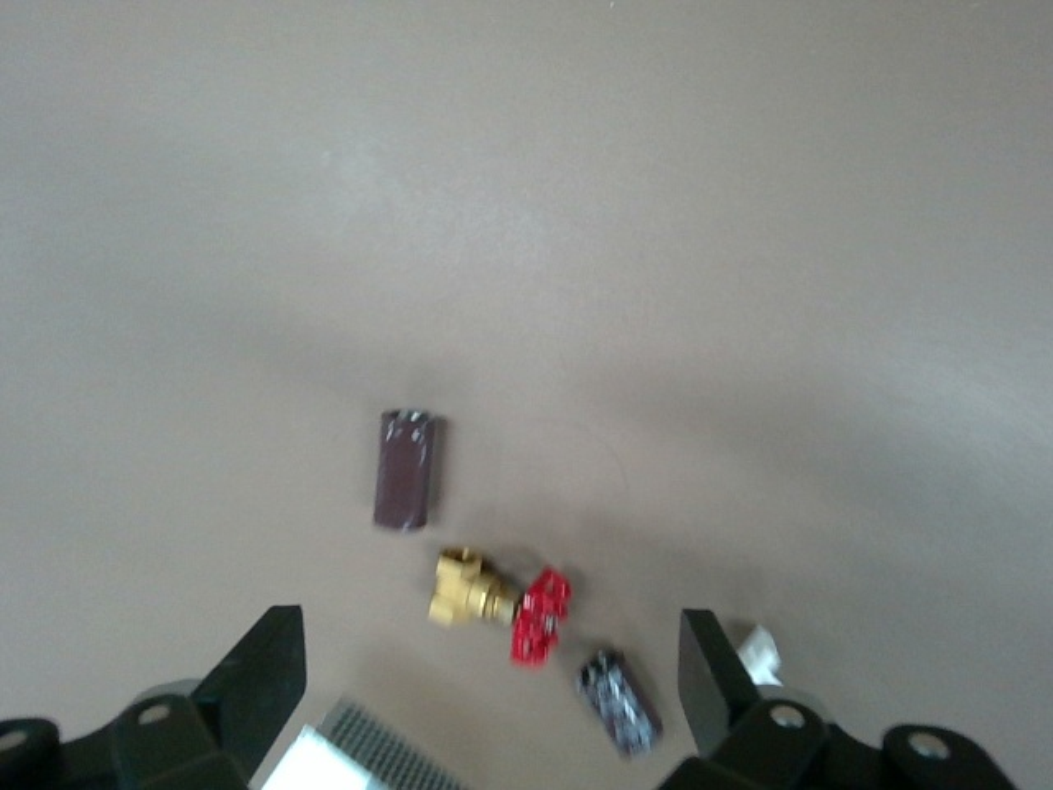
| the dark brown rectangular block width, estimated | 28 millimeters. |
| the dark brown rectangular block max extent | 64 millimeters. |
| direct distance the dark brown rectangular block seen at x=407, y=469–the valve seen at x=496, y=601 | 84 millimeters. |
